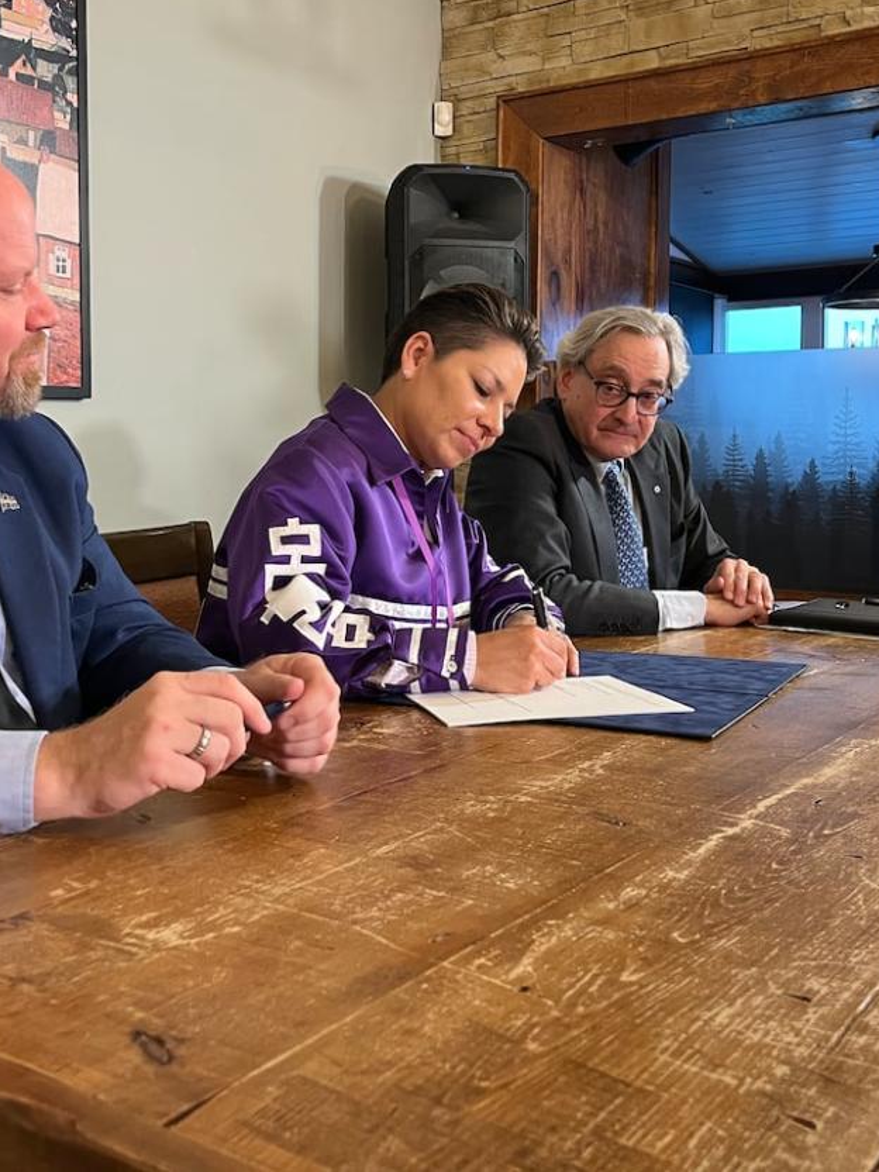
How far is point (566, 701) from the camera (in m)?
1.366
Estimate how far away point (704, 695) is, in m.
1.507
